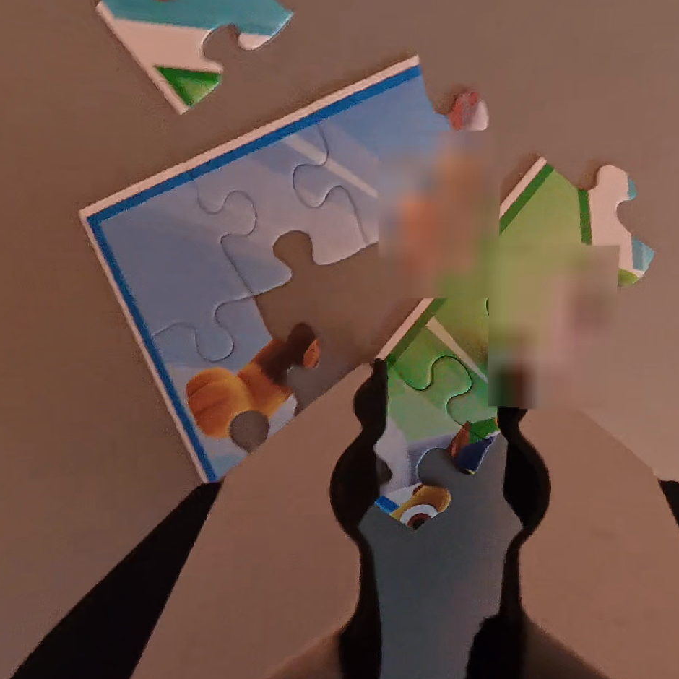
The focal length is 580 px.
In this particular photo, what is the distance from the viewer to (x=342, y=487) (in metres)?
0.093

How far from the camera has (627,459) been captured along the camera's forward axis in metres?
0.089

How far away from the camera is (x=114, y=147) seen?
0.175 meters

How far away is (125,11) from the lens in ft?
0.580

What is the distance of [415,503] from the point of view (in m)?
0.153

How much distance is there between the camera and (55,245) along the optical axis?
0.177 metres

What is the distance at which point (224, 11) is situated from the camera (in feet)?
0.563

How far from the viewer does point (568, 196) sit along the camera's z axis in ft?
0.494
